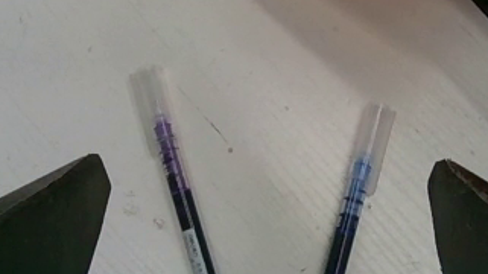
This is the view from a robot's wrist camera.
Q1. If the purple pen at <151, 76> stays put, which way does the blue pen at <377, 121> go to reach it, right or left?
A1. left

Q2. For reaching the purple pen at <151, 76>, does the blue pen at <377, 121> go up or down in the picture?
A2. up

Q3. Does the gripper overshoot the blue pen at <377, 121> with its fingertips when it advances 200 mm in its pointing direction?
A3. yes

